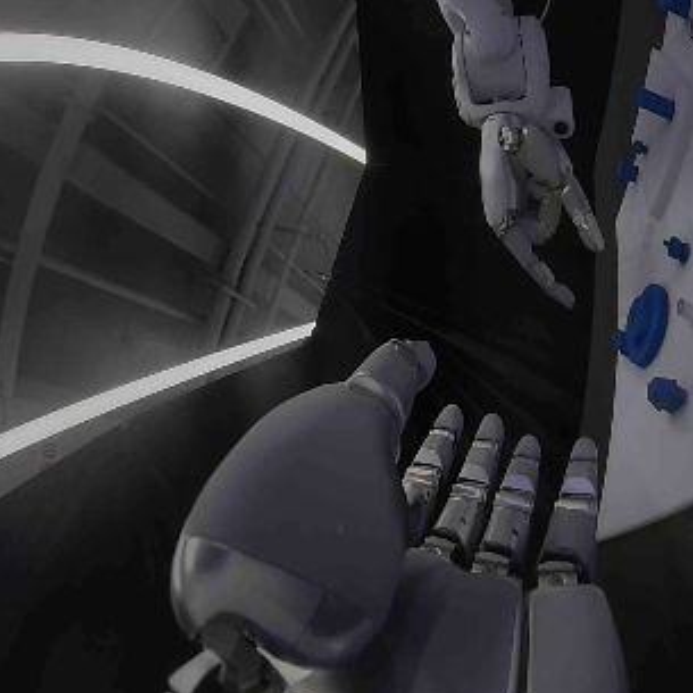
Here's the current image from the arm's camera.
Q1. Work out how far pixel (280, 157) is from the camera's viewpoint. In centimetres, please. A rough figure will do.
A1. approximately 245 centimetres

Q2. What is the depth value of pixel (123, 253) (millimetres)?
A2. approximately 1774 millimetres

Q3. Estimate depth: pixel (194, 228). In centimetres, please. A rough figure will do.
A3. approximately 218 centimetres

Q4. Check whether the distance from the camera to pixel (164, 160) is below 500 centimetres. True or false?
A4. true

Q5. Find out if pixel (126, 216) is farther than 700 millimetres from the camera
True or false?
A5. true

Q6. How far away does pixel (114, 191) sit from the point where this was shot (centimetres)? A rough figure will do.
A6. approximately 160 centimetres

